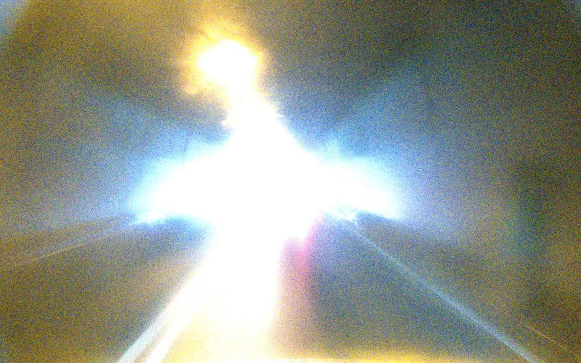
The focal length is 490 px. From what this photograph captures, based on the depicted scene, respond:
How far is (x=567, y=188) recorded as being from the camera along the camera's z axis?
669 cm

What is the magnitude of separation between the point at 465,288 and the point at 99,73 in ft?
42.2

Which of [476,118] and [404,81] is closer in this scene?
[476,118]

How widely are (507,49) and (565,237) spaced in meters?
3.23

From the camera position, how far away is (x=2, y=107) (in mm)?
11075

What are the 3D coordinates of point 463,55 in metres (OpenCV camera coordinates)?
(3.53, -2.47, 10.28)

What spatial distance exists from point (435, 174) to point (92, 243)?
877 centimetres

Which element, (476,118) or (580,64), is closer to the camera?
(580,64)

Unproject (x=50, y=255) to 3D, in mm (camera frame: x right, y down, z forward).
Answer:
(-4862, 1464, 9713)

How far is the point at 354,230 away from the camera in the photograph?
15.2m

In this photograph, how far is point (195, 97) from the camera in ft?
69.8

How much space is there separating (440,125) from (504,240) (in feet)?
14.1

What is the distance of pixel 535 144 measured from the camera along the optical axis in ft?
26.0

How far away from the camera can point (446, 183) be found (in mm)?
11627

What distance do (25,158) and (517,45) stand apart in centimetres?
1144

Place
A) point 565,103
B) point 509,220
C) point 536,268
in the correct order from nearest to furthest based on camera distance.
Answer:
point 565,103 < point 536,268 < point 509,220

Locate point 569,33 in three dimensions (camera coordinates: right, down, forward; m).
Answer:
(3.67, -1.85, 6.52)

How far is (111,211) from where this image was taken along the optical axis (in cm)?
1756

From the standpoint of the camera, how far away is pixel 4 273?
818 cm

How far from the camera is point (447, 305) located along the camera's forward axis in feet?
20.8

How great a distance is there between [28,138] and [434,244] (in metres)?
10.1

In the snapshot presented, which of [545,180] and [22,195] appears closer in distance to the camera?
[545,180]

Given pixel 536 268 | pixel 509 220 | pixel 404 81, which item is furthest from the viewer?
pixel 404 81
